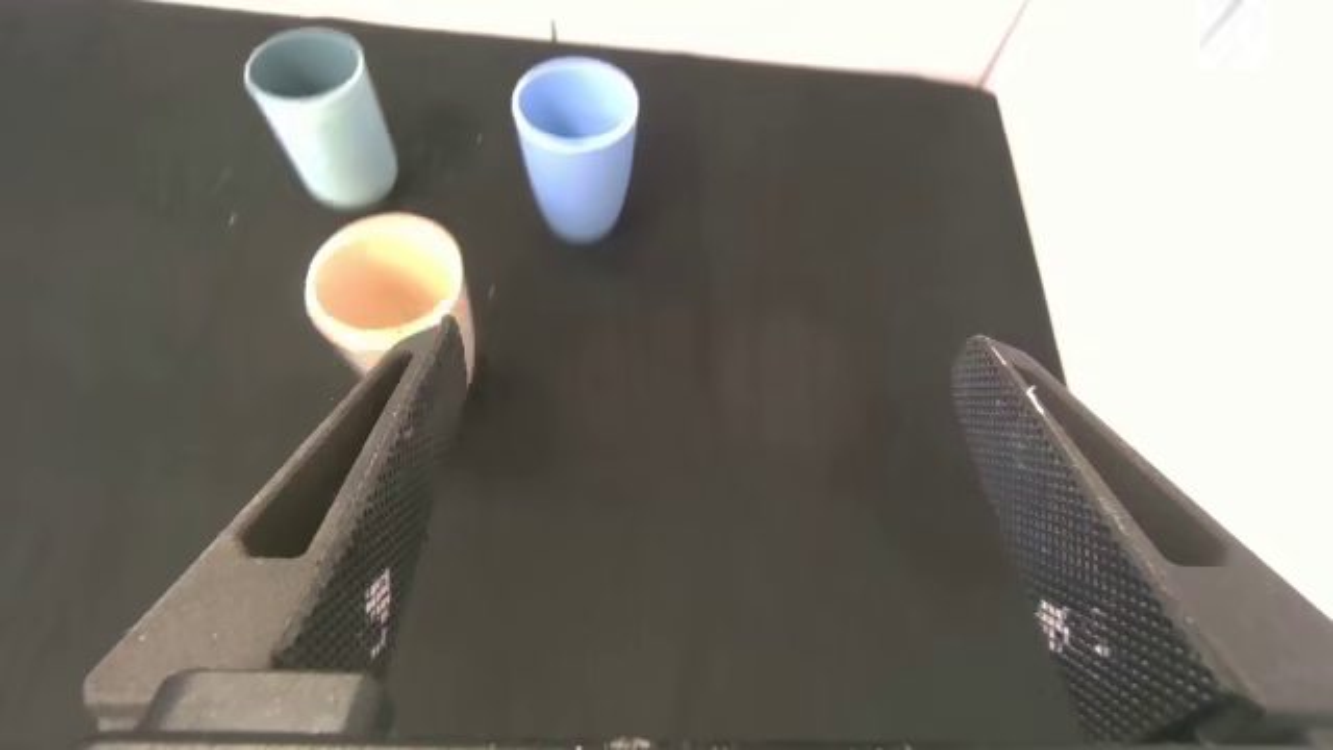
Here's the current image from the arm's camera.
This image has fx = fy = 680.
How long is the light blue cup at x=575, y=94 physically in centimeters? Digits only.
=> 12.0
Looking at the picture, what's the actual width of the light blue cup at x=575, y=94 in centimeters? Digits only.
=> 6.9
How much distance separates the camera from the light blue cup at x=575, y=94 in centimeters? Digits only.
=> 44.6
